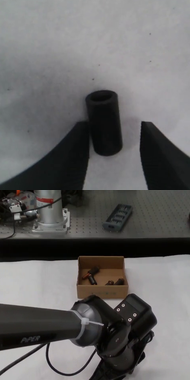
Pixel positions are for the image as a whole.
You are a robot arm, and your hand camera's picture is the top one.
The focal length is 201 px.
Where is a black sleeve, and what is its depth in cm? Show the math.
Pixel: (104, 122)
Edges: (100, 90), (109, 155)
Span in pixels = √((109 − 100)² + (155 − 90)²) = 66 px
Actual span ≈ 3.8 cm
Distance from the camera = focal length × actual span / span in pixels = 201 × 3.8 / 66 = 11.6 cm
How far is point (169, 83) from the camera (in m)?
0.136
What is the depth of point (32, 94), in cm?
10.5
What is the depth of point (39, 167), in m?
0.072
